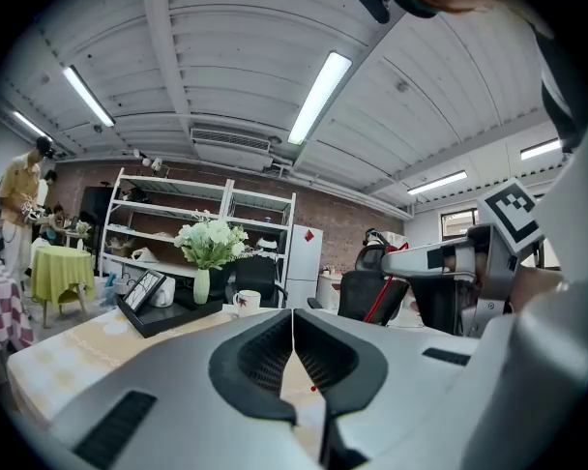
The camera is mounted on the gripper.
Relative to the camera, is the spot at pixel (174, 215) farther off than the cup at pixel (245, 301)? (Y/N) Y.
The spot at pixel (317, 217) vs the spot at pixel (280, 303): is the first one farther from the camera? (Y/N) Y.
I need to know which of the spot at pixel (202, 266) and the spot at pixel (361, 124) is farther from the camera. The spot at pixel (361, 124).
Is distance camera to the spot at pixel (285, 280) smaller than 1 m? (Y/N) N.
